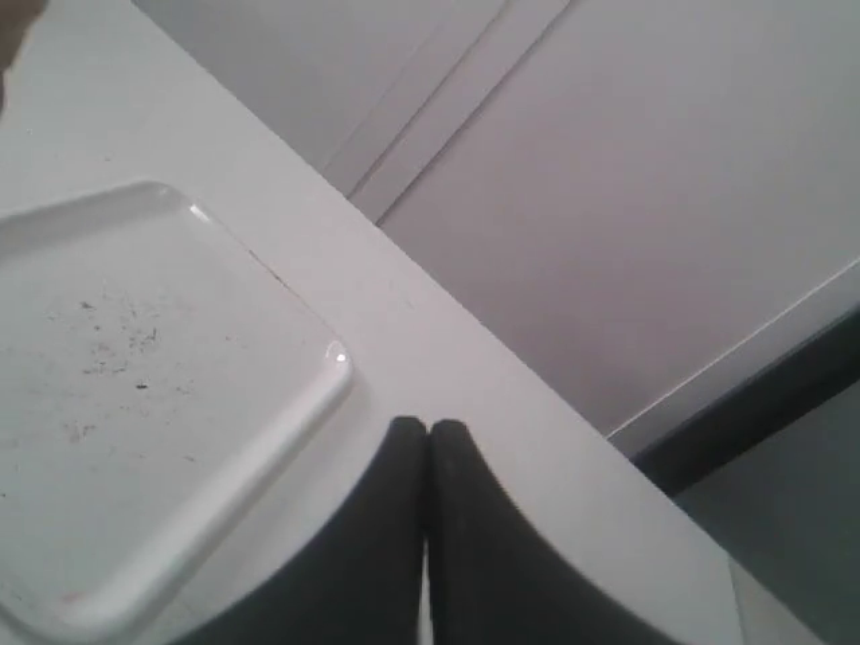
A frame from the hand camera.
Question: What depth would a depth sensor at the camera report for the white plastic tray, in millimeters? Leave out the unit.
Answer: 365

